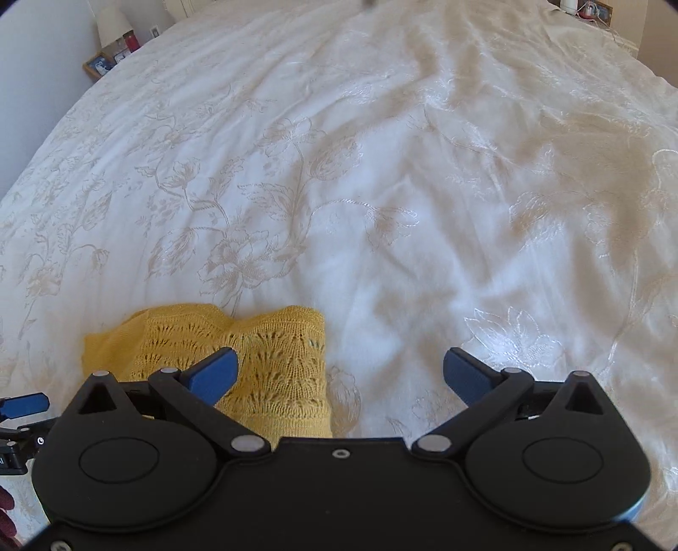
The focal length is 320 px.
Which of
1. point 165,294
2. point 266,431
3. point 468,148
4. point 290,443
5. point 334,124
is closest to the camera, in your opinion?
point 290,443

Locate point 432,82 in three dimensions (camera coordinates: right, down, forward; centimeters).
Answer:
(11.5, -25.4, 33.6)

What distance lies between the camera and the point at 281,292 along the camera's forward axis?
22.0cm

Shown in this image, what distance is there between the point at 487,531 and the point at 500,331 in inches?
6.72

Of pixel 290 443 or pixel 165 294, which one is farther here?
pixel 165 294

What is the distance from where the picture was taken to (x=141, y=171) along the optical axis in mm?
329

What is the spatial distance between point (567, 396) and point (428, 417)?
10.8 cm

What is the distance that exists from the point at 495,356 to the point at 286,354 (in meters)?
0.126

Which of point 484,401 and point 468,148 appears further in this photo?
point 468,148

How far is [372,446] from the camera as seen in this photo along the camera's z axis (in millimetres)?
57

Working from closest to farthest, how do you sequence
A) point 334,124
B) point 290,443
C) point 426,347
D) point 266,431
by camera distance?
point 290,443, point 266,431, point 426,347, point 334,124

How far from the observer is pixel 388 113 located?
0.303 m

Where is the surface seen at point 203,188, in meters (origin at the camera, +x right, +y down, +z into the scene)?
(-0.145, -0.094, 0.294)

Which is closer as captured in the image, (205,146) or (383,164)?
(383,164)

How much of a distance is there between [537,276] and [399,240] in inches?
4.29

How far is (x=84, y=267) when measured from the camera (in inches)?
10.67

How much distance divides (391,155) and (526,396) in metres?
0.245

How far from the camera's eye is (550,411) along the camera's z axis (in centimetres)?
6.0

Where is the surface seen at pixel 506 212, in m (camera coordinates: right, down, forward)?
(0.131, -0.053, 0.226)

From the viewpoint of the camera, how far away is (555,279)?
197 millimetres

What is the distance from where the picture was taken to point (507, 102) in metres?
0.293

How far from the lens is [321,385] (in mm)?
170

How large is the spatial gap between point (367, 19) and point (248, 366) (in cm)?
73.8
